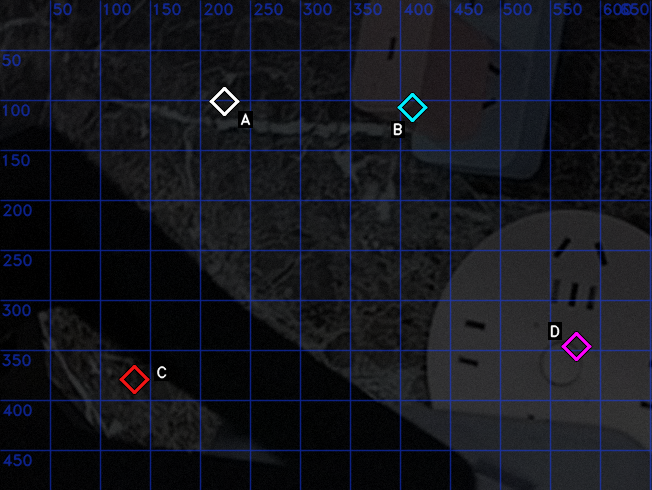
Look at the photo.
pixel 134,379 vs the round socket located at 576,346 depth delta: 18.0 centimetres
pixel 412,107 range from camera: 23.3 centimetres
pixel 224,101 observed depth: 38.7 centimetres
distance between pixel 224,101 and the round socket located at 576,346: 23.3 centimetres
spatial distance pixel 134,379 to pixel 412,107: 24.9 centimetres
